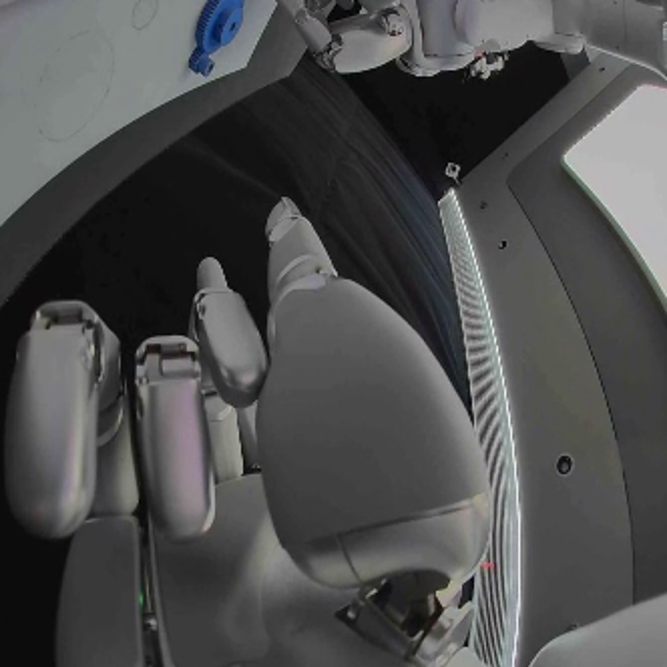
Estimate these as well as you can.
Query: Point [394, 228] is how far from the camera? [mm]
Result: 1583mm.
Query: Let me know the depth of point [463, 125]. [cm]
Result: 227.2cm.
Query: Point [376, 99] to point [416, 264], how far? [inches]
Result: 55.3in.
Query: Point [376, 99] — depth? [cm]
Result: 210.3cm.
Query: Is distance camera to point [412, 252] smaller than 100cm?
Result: No.
